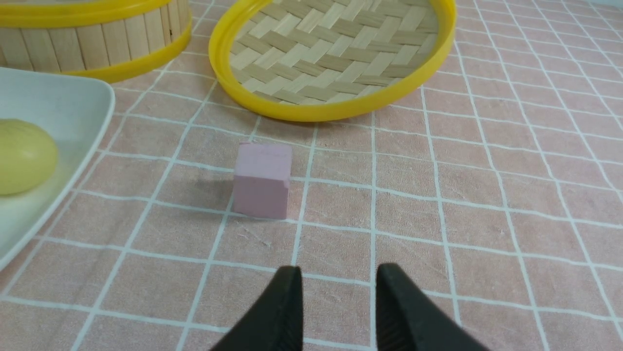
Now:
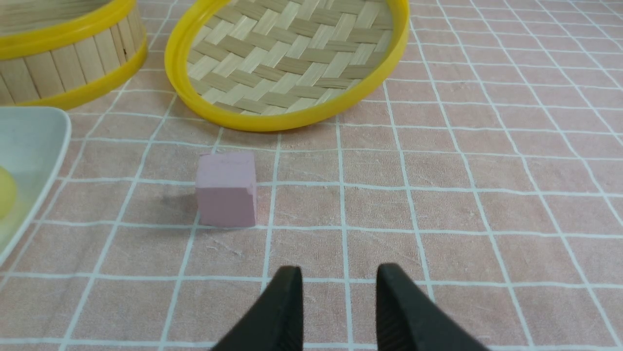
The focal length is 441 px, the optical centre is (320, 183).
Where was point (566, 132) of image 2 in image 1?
[602, 162]
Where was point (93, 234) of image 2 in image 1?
[128, 209]
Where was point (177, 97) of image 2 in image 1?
[217, 84]
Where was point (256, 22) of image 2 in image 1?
[300, 20]
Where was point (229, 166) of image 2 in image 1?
[267, 157]
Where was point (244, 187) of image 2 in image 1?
[281, 180]
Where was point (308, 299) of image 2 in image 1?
[333, 298]
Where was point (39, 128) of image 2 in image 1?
[83, 99]
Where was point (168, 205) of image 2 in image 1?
[202, 189]
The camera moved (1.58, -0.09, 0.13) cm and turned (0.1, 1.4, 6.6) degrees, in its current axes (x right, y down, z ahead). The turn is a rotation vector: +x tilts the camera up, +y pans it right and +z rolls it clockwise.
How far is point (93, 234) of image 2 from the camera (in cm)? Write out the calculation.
Match in image 1: (128, 209)
Lens distortion: small
With the camera's turn undone = (128, 209) rotated by (-0.1, -1.4, -6.6) degrees = (119, 233)
Parallax in x = 119 - 93 = 26 px
Pixels from centre = 119 - 320 = -201 px
Depth = (focal length * move right - pixels from centre * move ahead) / parallax = (441 * 1.58 - (-201) * 0.13) / 26 = (696.78 - (-26.13)) / 26 = 722.91 / 26 = 27.8 cm
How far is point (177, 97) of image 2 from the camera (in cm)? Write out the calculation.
Match in image 1: (217, 84)
Lens distortion: small
With the camera's turn undone = (217, 84) rotated by (-0.1, -1.4, -6.6) degrees = (195, 97)
Parallax in x = 195 - 177 = 18 px
Pixels from centre = 195 - 320 = -125 px
Depth = (focal length * move right - pixels from centre * move ahead) / parallax = (441 * 1.58 - (-125) * 0.13) / 18 = (696.78 - (-16.25)) / 18 = 713.03 / 18 = 39.6 cm
